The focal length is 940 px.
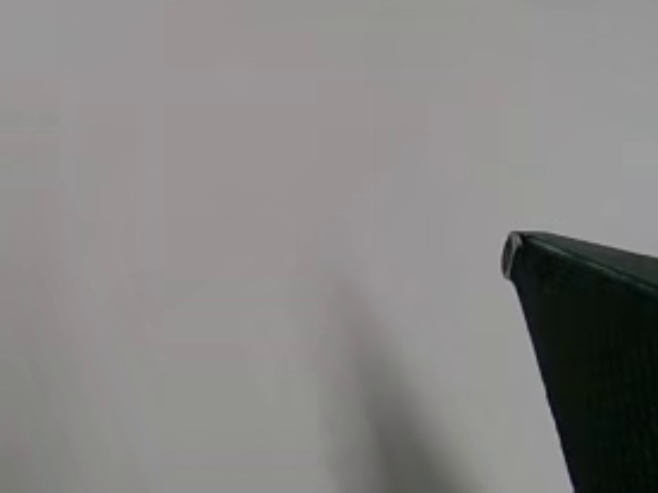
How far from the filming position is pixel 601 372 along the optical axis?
0.090 metres

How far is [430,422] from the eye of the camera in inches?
5.20

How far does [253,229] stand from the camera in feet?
0.508

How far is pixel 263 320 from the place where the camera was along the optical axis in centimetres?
14.1

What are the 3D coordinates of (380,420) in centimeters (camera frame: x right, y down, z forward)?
(0.6, 2.3, 13.1)

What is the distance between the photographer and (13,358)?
127 mm

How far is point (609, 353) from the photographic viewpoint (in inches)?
3.49

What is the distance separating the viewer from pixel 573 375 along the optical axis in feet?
0.314

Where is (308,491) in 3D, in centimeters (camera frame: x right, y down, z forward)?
(-0.3, 3.1, 12.1)

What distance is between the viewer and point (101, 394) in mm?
126

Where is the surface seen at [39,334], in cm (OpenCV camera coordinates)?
(-4.1, 1.3, 13.1)

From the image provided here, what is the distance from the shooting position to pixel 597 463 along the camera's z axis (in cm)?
9.0
